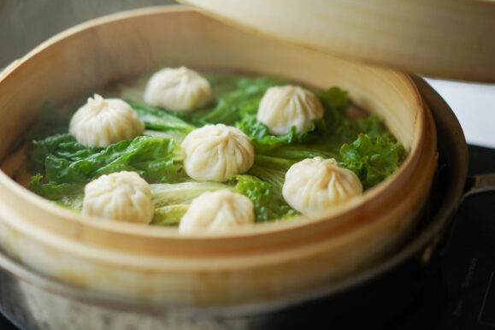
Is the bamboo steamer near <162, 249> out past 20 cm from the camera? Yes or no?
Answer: yes
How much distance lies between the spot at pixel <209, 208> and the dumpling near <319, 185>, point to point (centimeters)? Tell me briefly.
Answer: Looks like 6.9 cm.
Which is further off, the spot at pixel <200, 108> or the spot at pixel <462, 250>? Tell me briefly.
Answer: The spot at pixel <200, 108> is further.
